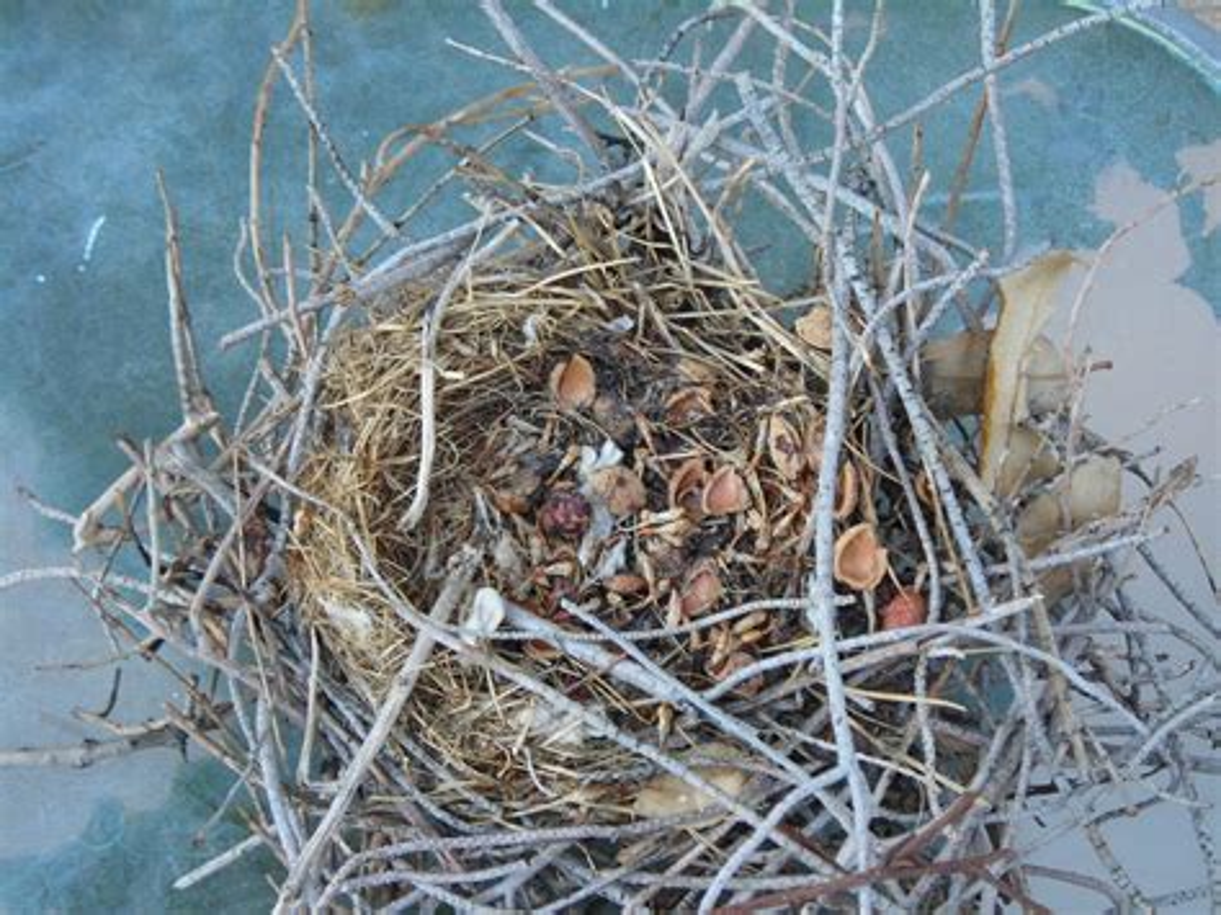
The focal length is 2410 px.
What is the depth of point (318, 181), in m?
0.484
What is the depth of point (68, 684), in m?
0.475
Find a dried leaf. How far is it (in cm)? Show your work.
Position in the image: (1016, 351)
Opposite edges: (985, 483), (1047, 253)
Span in pixels = √((1047 - 985)² + (483 - 253)²) = 238 px
Actual span ≈ 4.1 cm
Distance from the camera = focal length × actual span / span in pixels = 2410 × 4.1 / 238 = 41.5 cm
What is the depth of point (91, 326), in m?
0.480
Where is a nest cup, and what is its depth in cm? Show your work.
Position in the image: (567, 514)
Opposite edges: (495, 818), (645, 199)
Span in pixels = √((645 - 495)² + (818 - 199)²) = 637 px
Actual span ≈ 11.4 cm
Distance from the camera = focal length × actual span / span in pixels = 2410 × 11.4 / 637 = 43.1 cm
